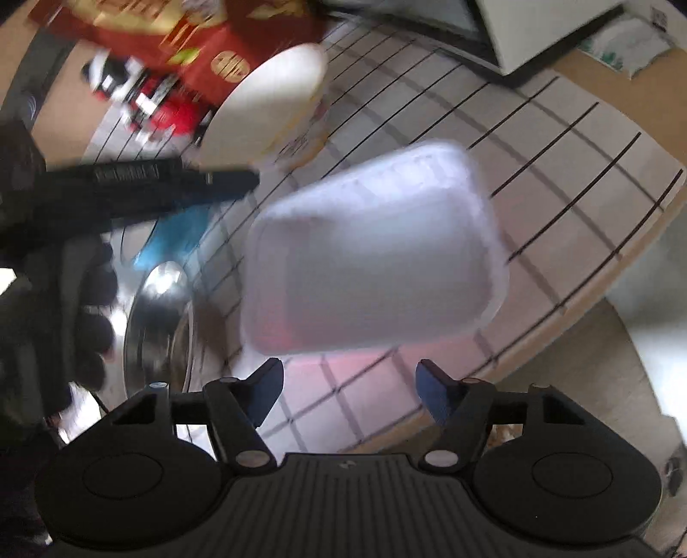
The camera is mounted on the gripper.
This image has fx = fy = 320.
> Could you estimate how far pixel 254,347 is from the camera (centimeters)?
It's about 21.6 centimeters away.
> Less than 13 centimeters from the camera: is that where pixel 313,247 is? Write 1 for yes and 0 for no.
0
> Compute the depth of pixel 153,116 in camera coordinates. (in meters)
Looks like 0.334 meters.
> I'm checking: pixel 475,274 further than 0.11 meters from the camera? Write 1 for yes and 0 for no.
1
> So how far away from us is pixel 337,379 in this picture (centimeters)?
I'd estimate 22.4 centimeters.
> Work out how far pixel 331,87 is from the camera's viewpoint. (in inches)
The camera is 11.8 inches from pixel 331,87.
